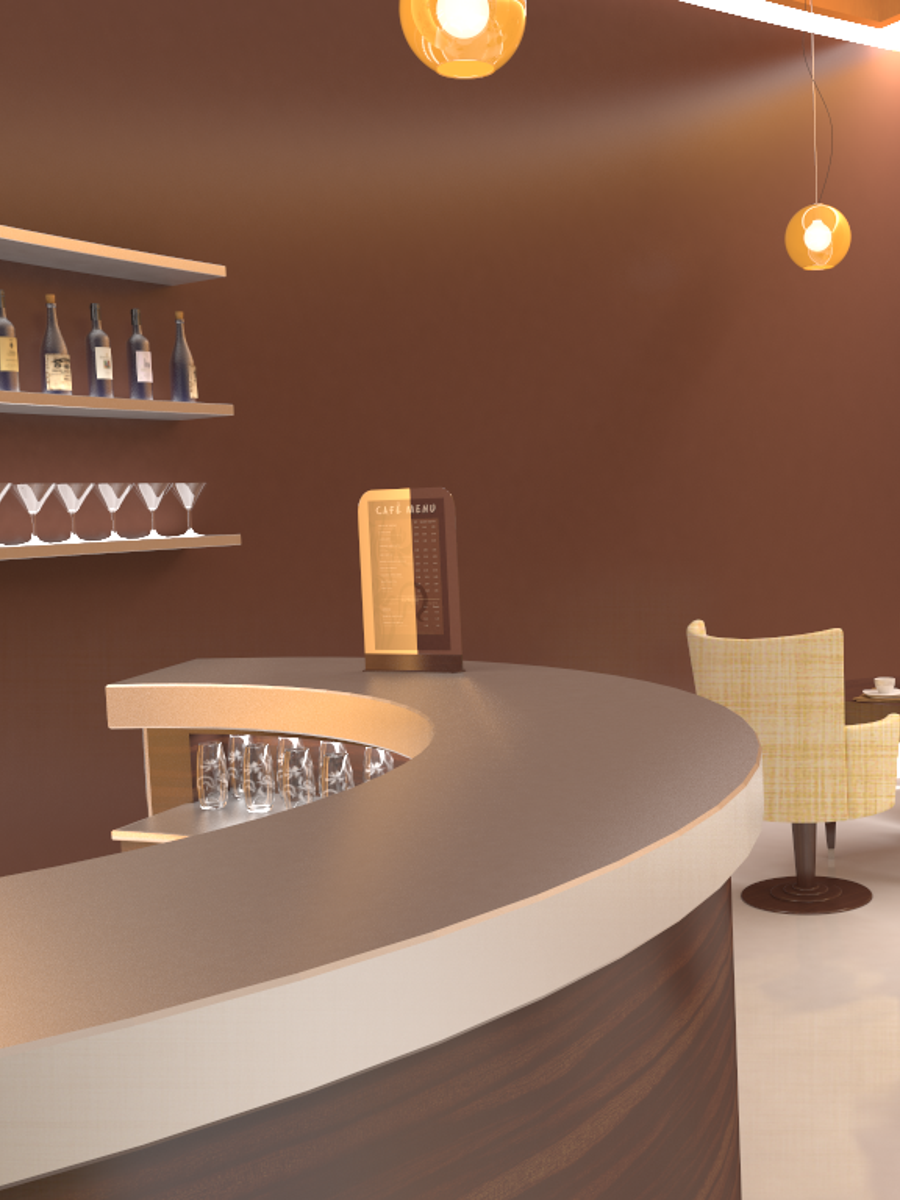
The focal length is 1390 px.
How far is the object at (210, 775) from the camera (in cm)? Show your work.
Edge pixels: (210, 741), (213, 809)
True span ~ 15.0 cm
Apparent span = sqrt((213 - 210)**2 + (809 - 741)**2) = 68 px
Distance = focal length * true span / apparent span = 1390 * 15.0 / 68 = 306.6 cm
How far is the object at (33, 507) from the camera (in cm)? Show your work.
Edge pixels: (33, 483), (33, 545)
True span ~ 17.8 cm
Apparent span = 545 - 483 = 62 px
Distance = focal length * true span / apparent span = 1390 * 17.8 / 62 = 399.1 cm
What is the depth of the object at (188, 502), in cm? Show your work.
Edge pixels: (189, 482), (189, 537)
True span ~ 17.7 cm
Apparent span = 537 - 482 = 55 px
Distance = focal length * true span / apparent span = 1390 * 17.7 / 55 = 447.3 cm
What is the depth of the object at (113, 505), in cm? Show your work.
Edge pixels: (115, 483), (114, 540)
True span ~ 17.7 cm
Apparent span = sqrt((115 - 114)**2 + (540 - 483)**2) = 57 px
Distance = focal length * true span / apparent span = 1390 * 17.7 / 57 = 431.6 cm
